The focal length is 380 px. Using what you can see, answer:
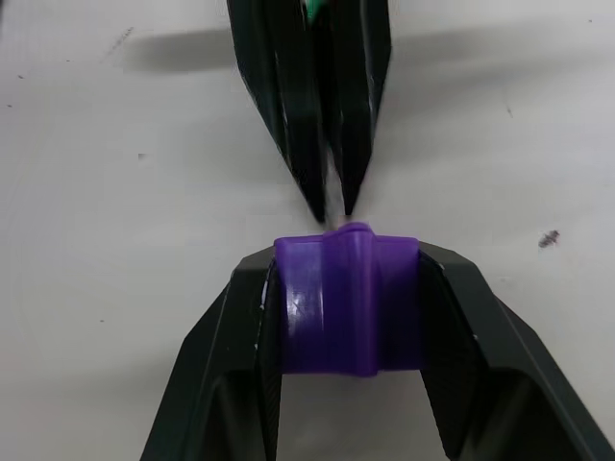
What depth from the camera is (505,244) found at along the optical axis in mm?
105

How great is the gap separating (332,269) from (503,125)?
3.10 inches

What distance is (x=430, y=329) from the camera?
0.07 metres

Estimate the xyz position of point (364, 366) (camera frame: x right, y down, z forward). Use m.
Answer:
(0.011, 0.028, 0.074)

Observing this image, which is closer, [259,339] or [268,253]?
[259,339]

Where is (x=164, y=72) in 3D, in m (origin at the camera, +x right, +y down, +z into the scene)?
(-0.046, -0.050, 0.121)

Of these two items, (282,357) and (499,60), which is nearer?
(282,357)

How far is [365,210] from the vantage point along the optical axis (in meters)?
0.11

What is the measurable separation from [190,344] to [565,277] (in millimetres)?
99

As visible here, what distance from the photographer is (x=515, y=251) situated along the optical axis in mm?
104

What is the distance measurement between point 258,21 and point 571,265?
104 mm

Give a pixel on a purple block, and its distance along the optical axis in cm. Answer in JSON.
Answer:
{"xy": [346, 307], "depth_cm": 7.6}

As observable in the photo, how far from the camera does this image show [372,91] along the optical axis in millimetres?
89

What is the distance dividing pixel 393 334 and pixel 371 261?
1.6cm

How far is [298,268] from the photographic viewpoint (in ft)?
0.27

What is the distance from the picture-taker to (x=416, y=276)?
3.15 inches

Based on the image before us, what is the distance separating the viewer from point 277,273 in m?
0.08

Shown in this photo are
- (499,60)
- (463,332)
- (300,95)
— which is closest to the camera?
(463,332)

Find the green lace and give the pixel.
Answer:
[312,11]
